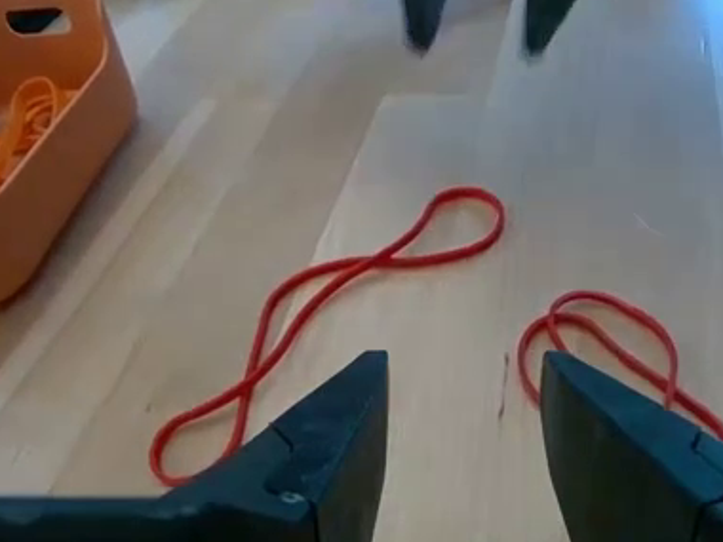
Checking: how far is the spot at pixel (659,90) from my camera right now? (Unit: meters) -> 0.242 m.
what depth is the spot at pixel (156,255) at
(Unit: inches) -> 9.3 in.
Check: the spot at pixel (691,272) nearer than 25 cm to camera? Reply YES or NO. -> YES.
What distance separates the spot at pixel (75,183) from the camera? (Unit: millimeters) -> 252 mm.
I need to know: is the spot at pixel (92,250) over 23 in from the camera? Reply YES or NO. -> NO.
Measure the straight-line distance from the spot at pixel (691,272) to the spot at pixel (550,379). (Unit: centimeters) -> 11.3 cm.
